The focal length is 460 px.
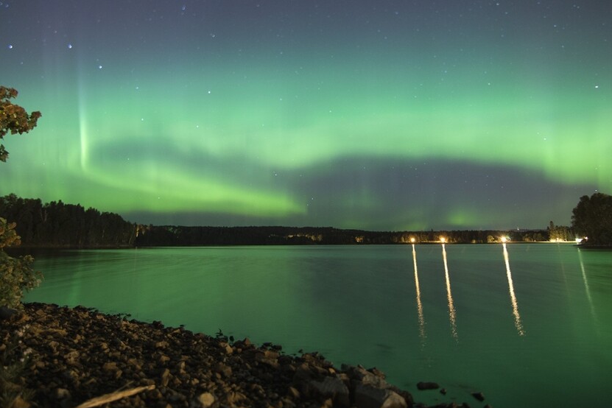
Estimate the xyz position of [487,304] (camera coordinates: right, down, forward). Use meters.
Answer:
(8.90, 4.95, 23.54)

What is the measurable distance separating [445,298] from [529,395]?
1618 cm

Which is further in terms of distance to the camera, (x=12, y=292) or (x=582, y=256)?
(x=582, y=256)

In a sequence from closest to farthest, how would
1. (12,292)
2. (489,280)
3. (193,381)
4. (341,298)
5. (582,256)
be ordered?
1. (193,381)
2. (12,292)
3. (341,298)
4. (489,280)
5. (582,256)

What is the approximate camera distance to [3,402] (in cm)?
567

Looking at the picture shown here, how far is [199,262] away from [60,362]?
2339 inches

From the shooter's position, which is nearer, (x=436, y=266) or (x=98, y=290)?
(x=98, y=290)

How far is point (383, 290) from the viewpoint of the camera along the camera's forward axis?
99.4 ft

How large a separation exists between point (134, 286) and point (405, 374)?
75.7 feet

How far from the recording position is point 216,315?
1862 cm

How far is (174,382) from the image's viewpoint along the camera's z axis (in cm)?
725

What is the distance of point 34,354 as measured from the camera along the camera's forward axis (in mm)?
7649

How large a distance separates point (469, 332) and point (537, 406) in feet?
23.6

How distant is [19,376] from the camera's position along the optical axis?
21.8 feet

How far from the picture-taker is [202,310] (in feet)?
65.5

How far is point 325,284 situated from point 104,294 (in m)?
15.5

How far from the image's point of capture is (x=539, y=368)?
12.2 m

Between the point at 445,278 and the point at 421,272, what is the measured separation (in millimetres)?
8544

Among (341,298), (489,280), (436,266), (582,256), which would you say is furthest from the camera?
(582,256)

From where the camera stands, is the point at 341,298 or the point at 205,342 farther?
the point at 341,298

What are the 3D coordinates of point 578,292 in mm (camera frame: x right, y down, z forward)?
(16902, 5449, 30074)

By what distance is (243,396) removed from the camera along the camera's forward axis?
7.20m

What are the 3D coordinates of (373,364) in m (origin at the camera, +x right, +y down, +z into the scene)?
(1.72, 4.12, 12.09)
